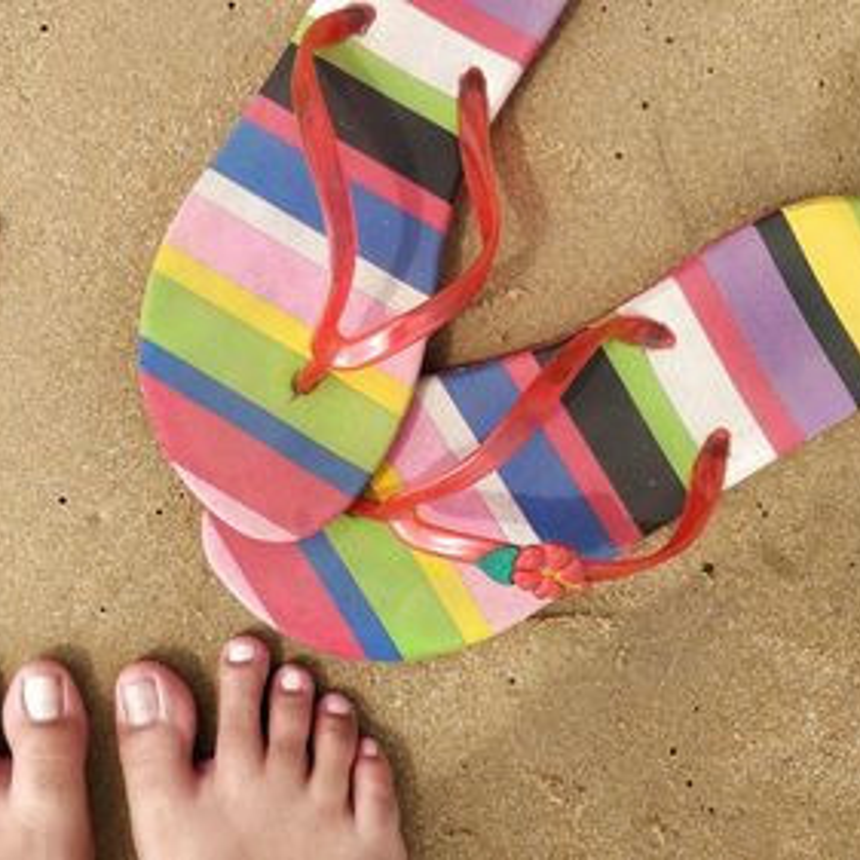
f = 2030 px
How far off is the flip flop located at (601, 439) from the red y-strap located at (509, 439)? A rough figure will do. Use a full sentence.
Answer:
Between the red y-strap located at (509, 439) and the flip flop located at (601, 439), the distance is 42 millimetres.
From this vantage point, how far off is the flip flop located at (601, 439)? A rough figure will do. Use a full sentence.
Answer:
In camera coordinates, the flip flop located at (601, 439) has a depth of 697 millimetres.
